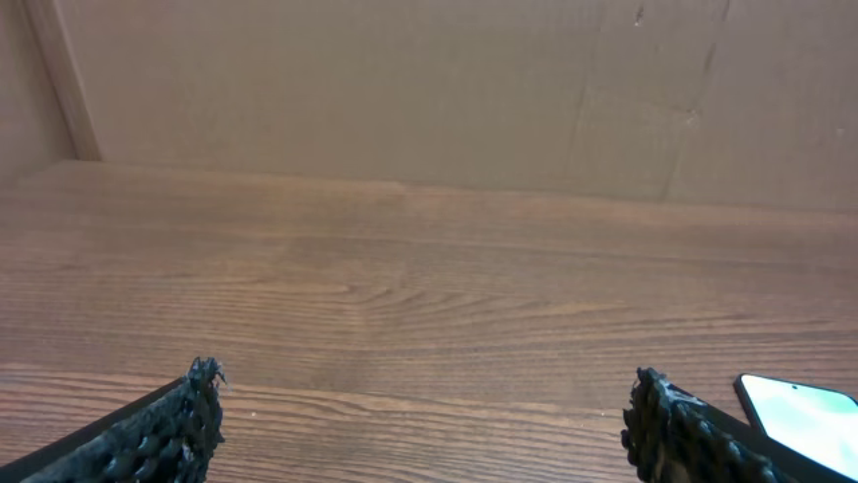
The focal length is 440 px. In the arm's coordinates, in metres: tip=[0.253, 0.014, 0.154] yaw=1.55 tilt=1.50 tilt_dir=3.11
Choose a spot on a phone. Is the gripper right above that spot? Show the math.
Phone: pixel (806, 415)
Spot straight below the gripper: below the image
Offset right in the image ≈ 0.268 m
Offset up in the image ≈ 0.129 m
Image right, in the arm's axes = (cos(yaw), sin(yaw)) = (cos(1.55), sin(1.55)) = (0.021, 1.000)
Image up, in the arm's axes = (-sin(yaw), cos(yaw)) = (-1.000, 0.021)
Move = offset right × image right + offset up × image up = 0.268 × (0.021, 1.000) + 0.129 × (-1.000, 0.021) = (-0.123, 0.271) m
Target = tip + move = (0.253, 0.014) + (-0.123, 0.271) = (0.130, 0.285) m
Distance to move = √((-0.123)² + 0.271²) = 0.298 m
Lined up (within 0.02 m)? 0.298 ≥ 0.02, so no
